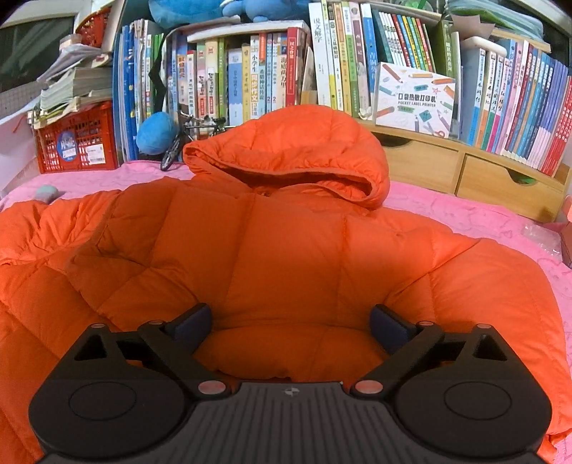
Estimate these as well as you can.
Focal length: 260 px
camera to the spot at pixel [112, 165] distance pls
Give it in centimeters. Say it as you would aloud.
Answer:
Forty-three centimetres.
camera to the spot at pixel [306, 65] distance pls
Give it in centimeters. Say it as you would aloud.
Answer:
Thirty-four centimetres.
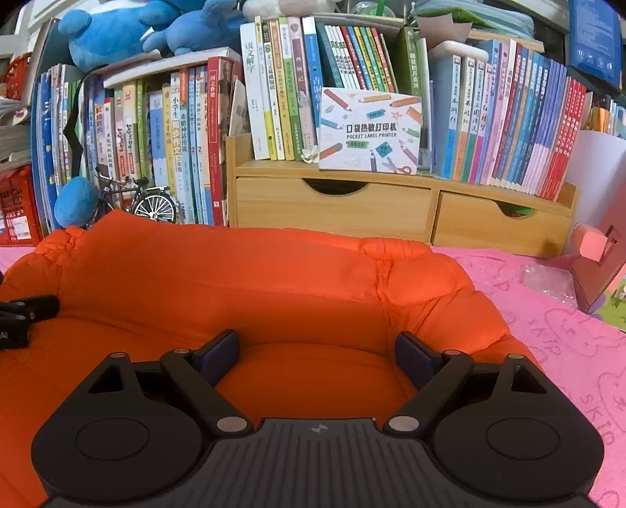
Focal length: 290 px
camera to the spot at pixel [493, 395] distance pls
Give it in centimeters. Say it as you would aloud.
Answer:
Six centimetres.
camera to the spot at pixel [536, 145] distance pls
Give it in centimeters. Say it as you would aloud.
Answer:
Thirty-one centimetres.
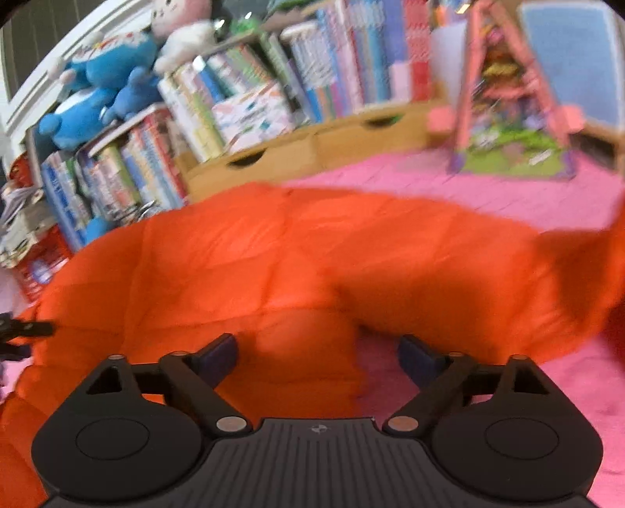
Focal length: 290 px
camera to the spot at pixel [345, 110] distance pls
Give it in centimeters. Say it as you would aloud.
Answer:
Forty-four centimetres.
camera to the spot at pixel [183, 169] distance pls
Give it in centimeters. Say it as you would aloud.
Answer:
Forty-eight centimetres.
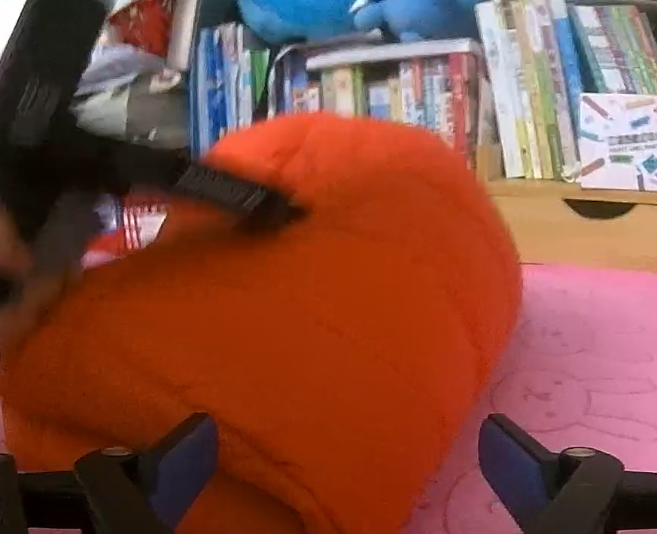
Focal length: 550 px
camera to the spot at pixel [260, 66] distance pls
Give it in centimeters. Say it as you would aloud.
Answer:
Sixty-six centimetres.
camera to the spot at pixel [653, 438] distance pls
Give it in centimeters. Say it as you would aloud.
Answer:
Twenty-five centimetres.
